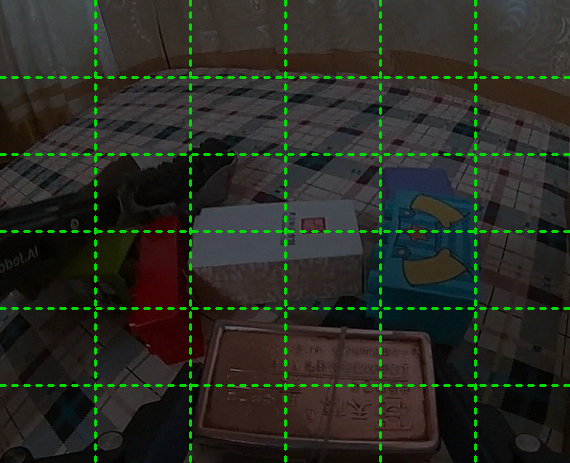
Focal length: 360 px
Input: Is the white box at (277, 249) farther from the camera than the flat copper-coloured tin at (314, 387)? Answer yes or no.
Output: Yes
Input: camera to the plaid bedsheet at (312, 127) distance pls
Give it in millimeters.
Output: 298 mm
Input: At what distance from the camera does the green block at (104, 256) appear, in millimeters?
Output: 156 mm
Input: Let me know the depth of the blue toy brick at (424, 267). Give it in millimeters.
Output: 128 mm
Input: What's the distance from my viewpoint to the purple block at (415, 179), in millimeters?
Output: 192 mm
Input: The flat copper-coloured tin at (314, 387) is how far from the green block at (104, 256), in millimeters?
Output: 116 mm
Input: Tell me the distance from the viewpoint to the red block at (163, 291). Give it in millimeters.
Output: 138 mm
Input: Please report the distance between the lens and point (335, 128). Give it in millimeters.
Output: 292 mm
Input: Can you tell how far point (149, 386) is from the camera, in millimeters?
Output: 137 mm
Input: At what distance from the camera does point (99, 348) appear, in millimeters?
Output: 155 mm
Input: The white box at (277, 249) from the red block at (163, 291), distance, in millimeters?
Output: 51 mm
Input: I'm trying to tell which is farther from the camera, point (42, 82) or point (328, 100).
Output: Point (42, 82)
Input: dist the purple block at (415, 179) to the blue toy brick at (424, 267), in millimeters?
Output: 80 mm
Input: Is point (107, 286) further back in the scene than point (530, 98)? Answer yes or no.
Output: No
